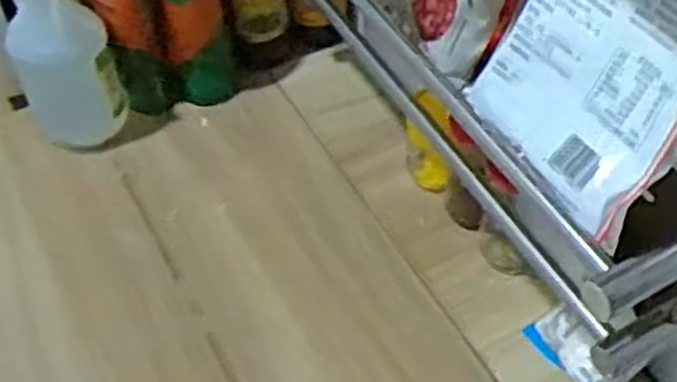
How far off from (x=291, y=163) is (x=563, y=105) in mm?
441

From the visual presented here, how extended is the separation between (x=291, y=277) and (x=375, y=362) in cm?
12.1

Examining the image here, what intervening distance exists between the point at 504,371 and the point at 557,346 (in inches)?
2.28

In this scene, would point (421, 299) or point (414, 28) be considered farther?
point (421, 299)

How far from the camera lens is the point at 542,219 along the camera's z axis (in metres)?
0.546

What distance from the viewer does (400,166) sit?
0.914 metres

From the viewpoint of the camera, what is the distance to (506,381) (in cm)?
75.9

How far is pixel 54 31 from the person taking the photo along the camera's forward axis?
0.905 m

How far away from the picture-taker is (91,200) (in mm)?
915

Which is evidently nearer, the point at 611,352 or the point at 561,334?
the point at 611,352

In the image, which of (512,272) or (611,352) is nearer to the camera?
(611,352)

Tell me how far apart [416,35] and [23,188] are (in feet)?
1.751

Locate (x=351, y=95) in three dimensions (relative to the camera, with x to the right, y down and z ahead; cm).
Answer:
(1.6, -10.2, 97.8)

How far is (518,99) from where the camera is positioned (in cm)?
56.8

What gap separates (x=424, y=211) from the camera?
2.892 feet

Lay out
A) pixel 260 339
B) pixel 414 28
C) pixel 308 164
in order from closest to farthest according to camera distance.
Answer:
1. pixel 414 28
2. pixel 260 339
3. pixel 308 164

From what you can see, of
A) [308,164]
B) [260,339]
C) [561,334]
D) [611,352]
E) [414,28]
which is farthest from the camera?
[308,164]

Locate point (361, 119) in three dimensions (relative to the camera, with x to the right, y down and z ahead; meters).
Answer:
(0.027, -0.075, 0.954)

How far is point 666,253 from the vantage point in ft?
1.573

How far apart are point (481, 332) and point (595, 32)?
0.350 meters

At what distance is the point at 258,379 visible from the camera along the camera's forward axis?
776 mm

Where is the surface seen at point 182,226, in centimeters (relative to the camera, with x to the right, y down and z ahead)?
(-14.2, 3.4, 88.9)

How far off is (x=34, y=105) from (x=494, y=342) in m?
0.520
